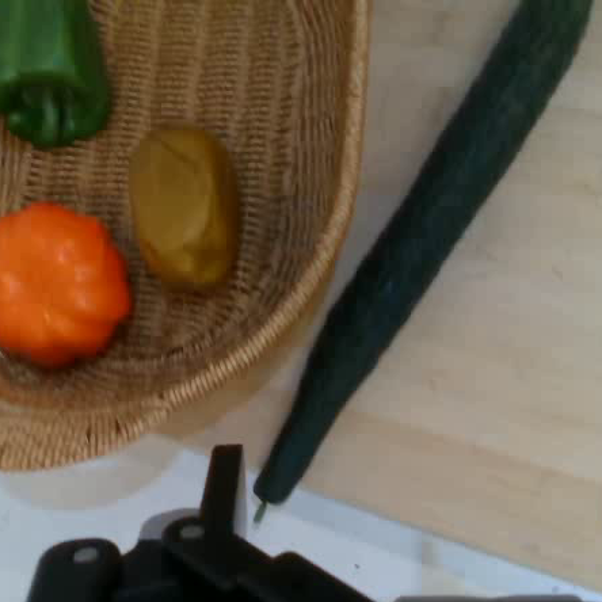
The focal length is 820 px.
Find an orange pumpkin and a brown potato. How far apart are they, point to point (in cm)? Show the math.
Orange pumpkin: pixel (52, 282), depth ≈ 41.3 cm
Brown potato: pixel (185, 205), depth ≈ 40.8 cm
Gap across the image ≈ 7.7 cm
Depth gap = 41.3 - 40.8 = 0.5 cm
Straight-line distance = sqrt(gap across the image^2 + depth gap^2) = sqrt(7.7^2 + 0.5^2) = 7.7 cm
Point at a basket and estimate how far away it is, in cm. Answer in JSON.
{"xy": [315, 282], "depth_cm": 37.0}
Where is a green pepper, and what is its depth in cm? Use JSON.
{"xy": [39, 68], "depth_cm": 44.7}
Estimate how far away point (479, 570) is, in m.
0.399
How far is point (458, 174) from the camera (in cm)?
42.1
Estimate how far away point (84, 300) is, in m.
0.416
